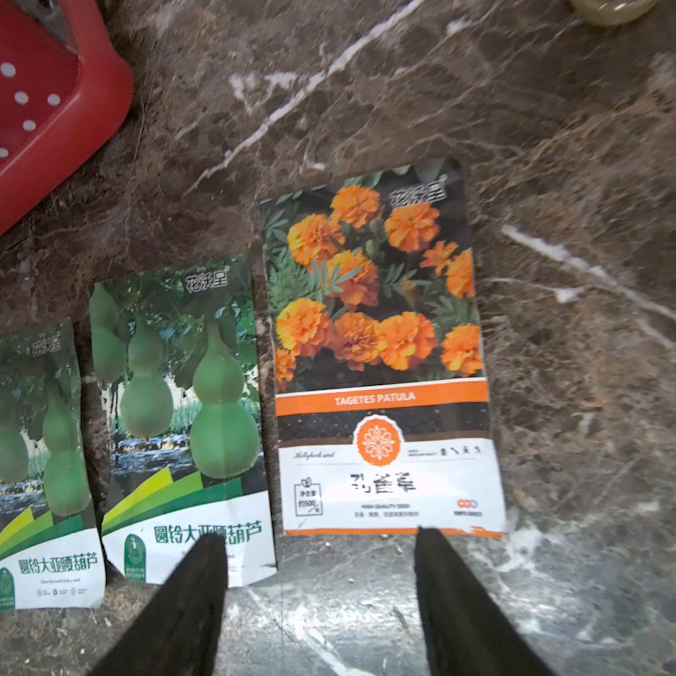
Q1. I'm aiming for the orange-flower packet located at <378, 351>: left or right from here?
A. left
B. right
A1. B. right

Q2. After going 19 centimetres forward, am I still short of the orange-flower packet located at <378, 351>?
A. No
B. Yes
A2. A. No

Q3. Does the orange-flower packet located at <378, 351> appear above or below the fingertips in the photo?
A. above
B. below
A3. A. above

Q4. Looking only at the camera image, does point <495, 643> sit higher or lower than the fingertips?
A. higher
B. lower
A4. B. lower

